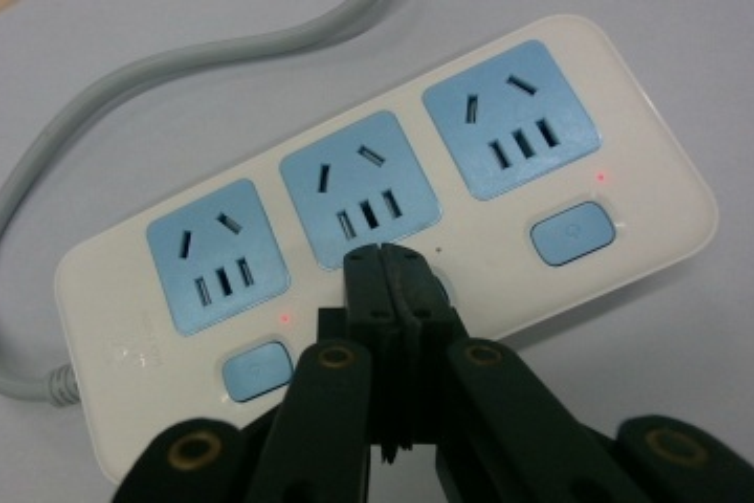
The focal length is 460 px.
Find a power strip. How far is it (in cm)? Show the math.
Location: (512, 166)
Edge pixels: (78, 377), (658, 119)
Size in pixels = √((658 − 78)² + (377 − 119)²) = 635 px
Real size ≈ 16.2 cm
Distance from the camera = focal length × real size ÷ size in pixels = 460 × 16.2 ÷ 635 = 11.7 cm
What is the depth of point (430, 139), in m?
0.117
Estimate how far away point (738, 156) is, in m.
0.131
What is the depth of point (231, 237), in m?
0.121
